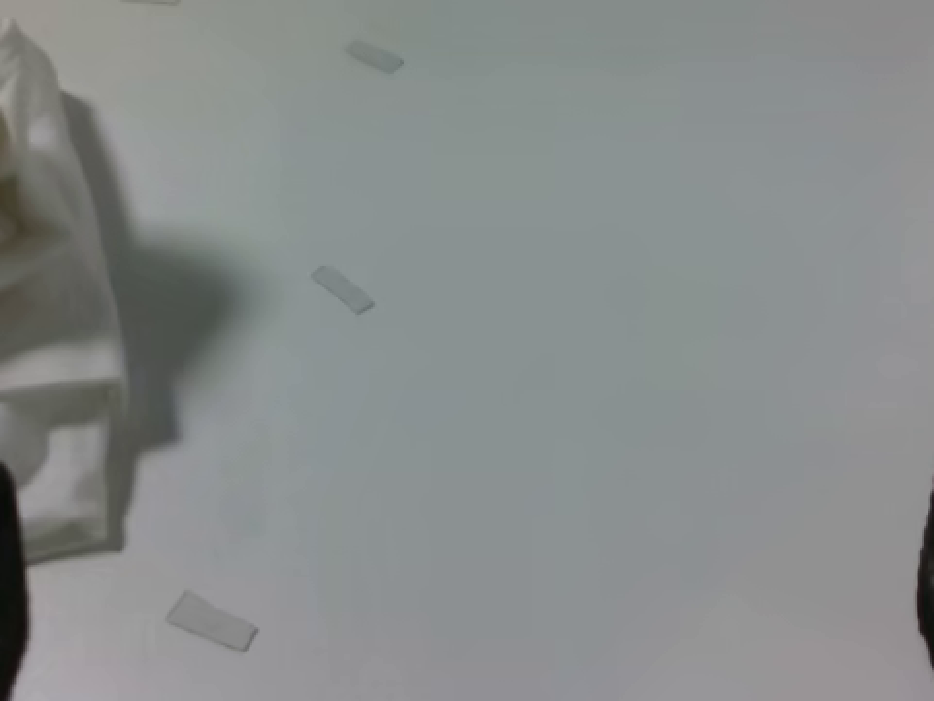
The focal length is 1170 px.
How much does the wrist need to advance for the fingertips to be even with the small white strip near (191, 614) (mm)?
168 millimetres

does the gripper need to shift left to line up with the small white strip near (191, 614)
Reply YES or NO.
YES

